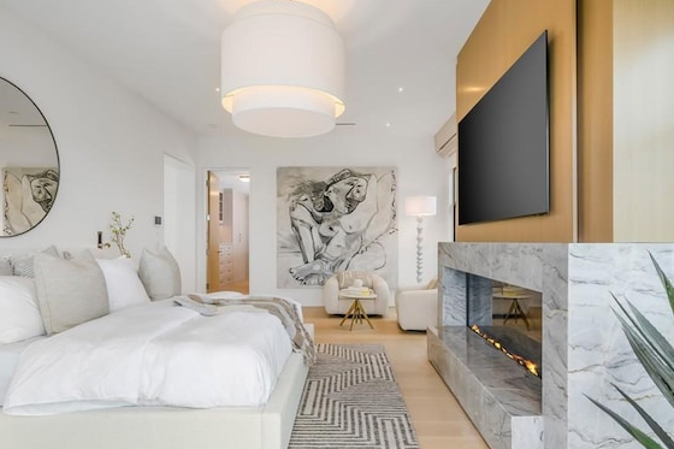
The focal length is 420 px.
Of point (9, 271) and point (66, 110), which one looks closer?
point (9, 271)

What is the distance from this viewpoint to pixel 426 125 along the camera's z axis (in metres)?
5.99

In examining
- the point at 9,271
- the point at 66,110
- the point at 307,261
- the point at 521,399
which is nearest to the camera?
the point at 521,399

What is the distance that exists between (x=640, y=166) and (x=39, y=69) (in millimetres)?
4010

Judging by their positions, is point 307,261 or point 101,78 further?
point 307,261

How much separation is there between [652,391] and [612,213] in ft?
2.30

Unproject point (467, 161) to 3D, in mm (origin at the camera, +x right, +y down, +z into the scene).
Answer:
(1040, -496, 3366)

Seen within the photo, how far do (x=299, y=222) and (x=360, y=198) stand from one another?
3.39 ft

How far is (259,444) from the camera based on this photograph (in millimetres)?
1851

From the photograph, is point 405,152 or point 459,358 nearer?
point 459,358

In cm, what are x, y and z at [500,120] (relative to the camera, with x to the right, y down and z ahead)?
(103, -65, 267)

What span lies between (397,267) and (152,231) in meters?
3.57

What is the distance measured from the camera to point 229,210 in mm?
10107

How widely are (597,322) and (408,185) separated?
514 cm

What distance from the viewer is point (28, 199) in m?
3.16

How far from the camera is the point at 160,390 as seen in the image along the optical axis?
187 centimetres

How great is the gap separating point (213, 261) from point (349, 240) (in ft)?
7.78

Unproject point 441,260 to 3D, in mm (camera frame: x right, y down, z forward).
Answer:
(903, 315, 3646)

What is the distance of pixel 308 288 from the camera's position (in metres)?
6.63

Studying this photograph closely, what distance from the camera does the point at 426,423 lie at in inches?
94.2

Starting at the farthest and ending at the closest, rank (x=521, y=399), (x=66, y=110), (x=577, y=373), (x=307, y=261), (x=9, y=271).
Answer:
(x=307, y=261) → (x=66, y=110) → (x=9, y=271) → (x=521, y=399) → (x=577, y=373)

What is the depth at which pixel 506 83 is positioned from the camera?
2573 millimetres

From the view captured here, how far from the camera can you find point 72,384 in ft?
6.06
